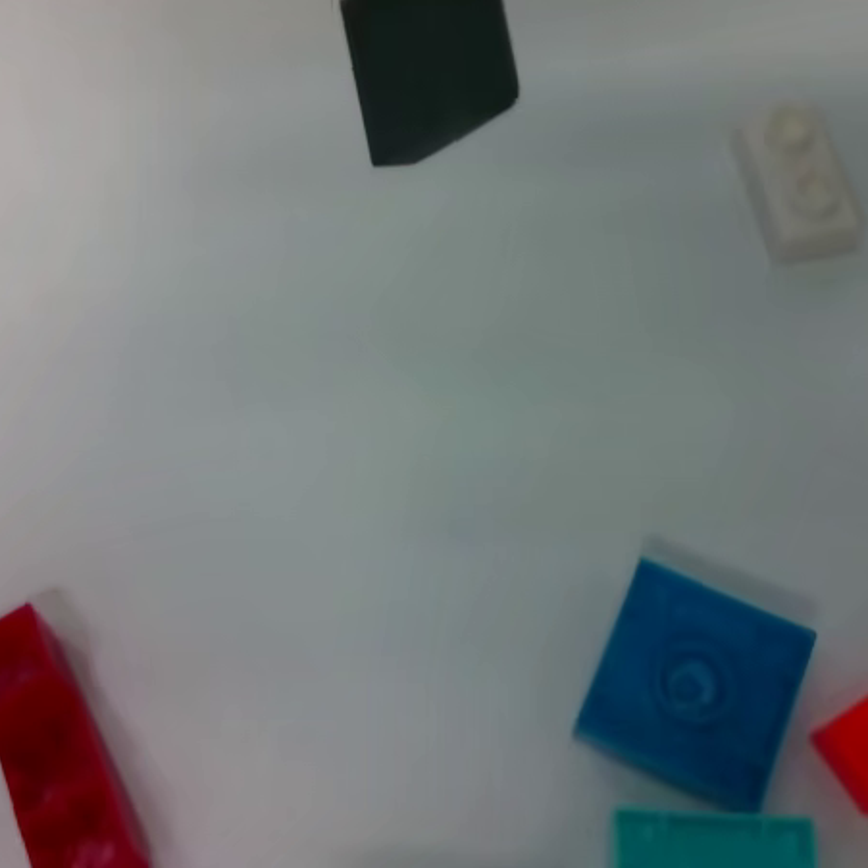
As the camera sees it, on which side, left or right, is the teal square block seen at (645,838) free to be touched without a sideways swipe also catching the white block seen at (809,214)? Left
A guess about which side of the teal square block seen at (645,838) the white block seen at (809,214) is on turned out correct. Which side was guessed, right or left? Right
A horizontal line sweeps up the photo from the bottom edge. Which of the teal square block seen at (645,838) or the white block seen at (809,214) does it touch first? The teal square block
